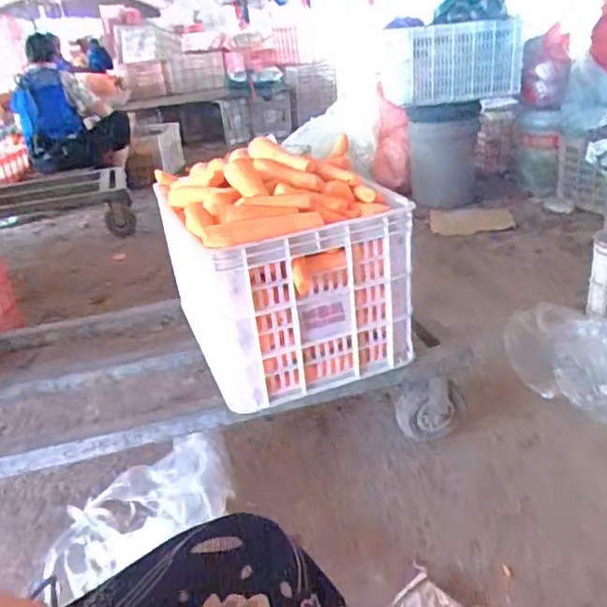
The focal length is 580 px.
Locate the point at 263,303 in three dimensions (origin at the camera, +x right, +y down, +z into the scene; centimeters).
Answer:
(-6.0, -0.1, 87.1)

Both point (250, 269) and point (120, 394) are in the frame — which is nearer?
point (250, 269)

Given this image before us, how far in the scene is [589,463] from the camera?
3.665 feet

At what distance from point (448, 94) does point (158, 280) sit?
1282 millimetres

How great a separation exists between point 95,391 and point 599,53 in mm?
2090

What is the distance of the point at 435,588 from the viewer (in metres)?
0.84

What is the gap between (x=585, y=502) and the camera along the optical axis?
1091 millimetres

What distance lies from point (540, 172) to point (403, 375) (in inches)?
63.90

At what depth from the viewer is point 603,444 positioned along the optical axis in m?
1.11

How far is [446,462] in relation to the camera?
4.102 ft

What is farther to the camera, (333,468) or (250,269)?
(333,468)

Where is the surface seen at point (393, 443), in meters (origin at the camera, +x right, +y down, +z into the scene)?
(0.201, 0.312, 1.282)

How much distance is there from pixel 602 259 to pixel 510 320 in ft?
0.76

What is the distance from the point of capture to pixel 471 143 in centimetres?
238.6

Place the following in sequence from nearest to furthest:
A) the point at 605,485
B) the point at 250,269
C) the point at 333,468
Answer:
the point at 250,269, the point at 605,485, the point at 333,468

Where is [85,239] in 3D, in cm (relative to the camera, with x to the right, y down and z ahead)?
(-94.8, -27.9, 250.8)

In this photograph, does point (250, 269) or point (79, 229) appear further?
point (79, 229)

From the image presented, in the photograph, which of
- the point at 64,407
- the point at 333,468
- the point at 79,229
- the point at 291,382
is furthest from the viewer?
the point at 79,229

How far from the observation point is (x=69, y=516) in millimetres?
1019

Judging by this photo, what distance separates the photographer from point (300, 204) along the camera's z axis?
0.89 meters

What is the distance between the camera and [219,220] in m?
0.85

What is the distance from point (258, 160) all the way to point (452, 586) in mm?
776

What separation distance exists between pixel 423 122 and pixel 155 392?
59.66 inches
